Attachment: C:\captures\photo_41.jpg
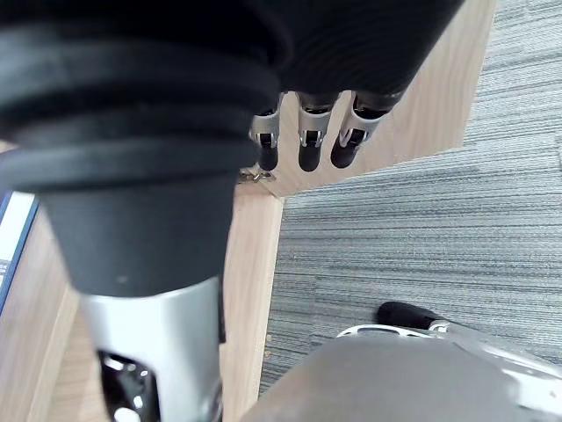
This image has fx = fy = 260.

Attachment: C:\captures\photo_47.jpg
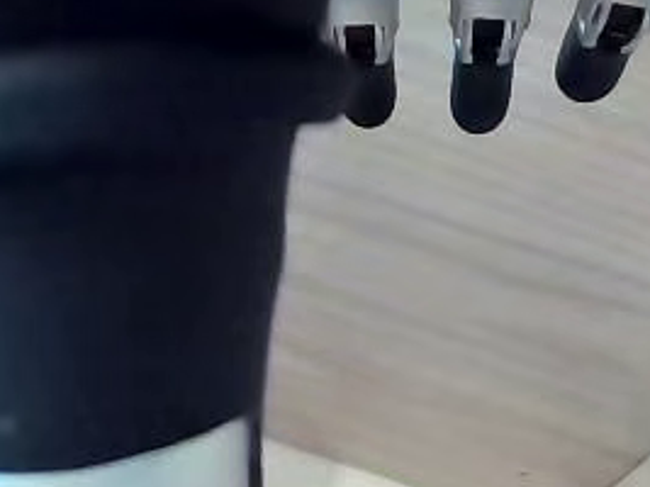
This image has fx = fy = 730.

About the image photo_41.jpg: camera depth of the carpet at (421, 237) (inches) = 23.4
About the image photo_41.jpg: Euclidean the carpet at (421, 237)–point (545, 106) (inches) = 15.5
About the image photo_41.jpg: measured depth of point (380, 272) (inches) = 24.0
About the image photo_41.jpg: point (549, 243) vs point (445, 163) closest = point (549, 243)
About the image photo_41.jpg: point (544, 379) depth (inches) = 8.6
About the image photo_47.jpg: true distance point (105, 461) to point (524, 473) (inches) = 19.2
